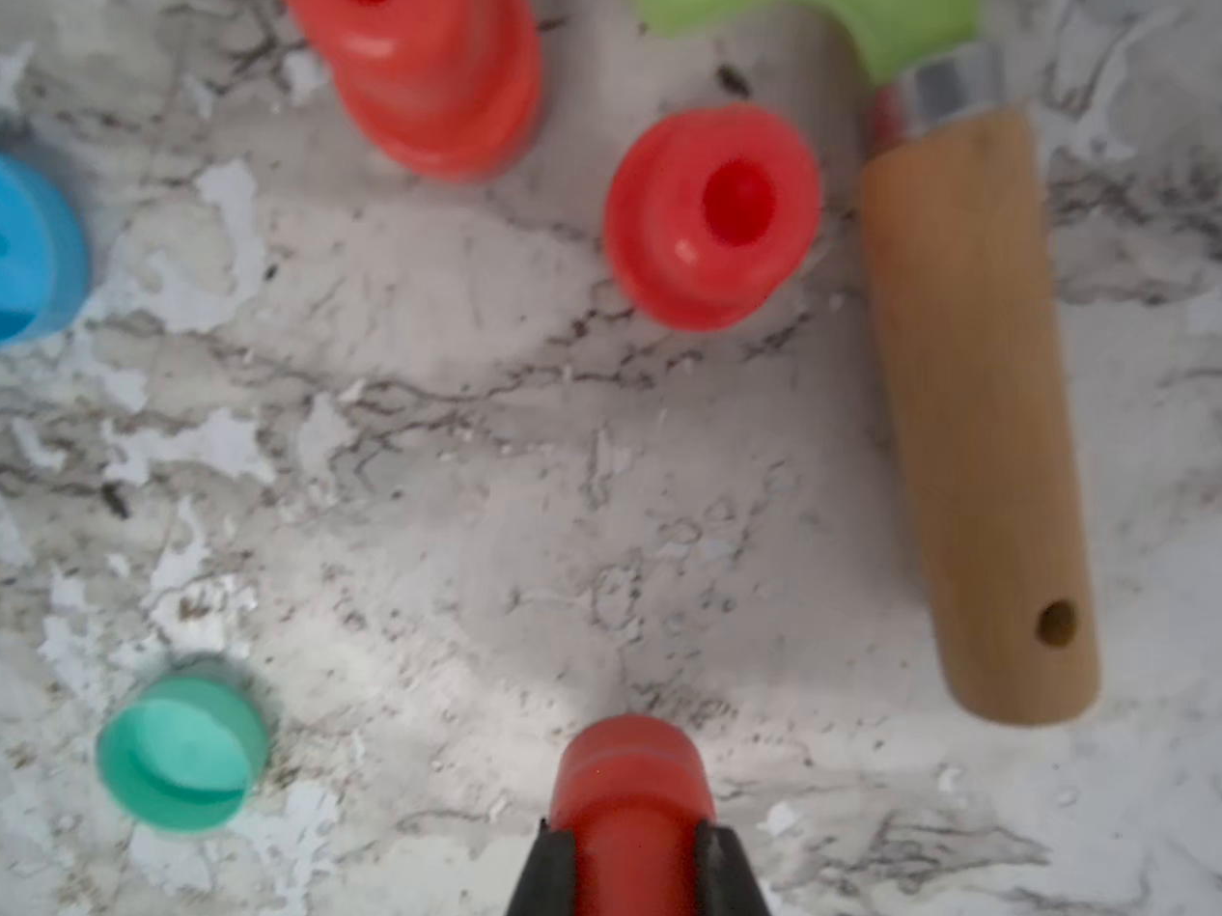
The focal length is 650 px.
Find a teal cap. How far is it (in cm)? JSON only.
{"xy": [184, 746], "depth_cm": 11.8}
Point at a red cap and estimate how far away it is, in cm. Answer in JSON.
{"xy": [410, 3], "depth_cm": 5.9}
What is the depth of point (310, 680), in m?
0.119
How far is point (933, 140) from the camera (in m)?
0.080
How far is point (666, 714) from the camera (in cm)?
12.5
